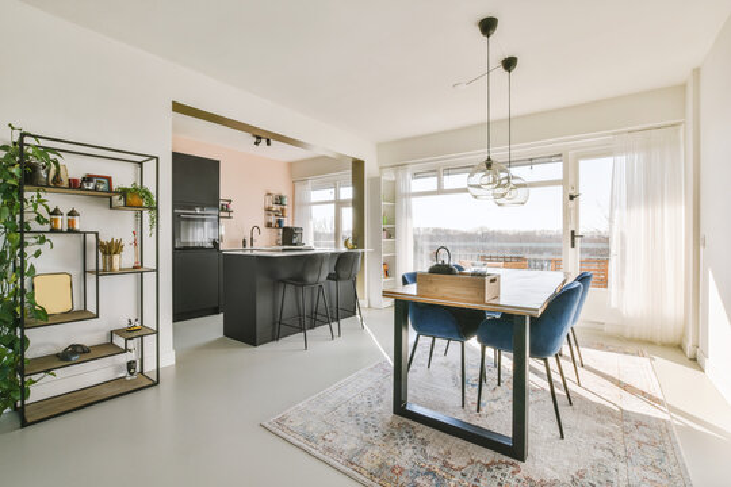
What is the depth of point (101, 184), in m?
2.61
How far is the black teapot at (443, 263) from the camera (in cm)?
205.3
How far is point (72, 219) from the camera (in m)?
2.41
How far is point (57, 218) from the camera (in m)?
2.33
